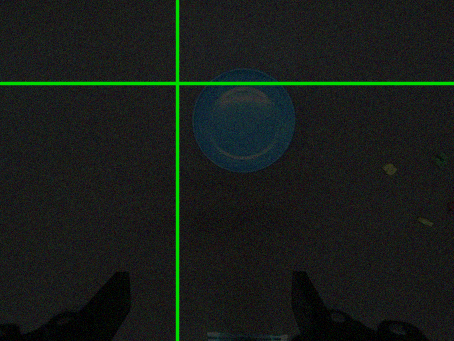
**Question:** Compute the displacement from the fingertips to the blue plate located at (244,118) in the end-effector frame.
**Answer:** 4.0 cm right, 13.6 cm up, 39.4 cm forward

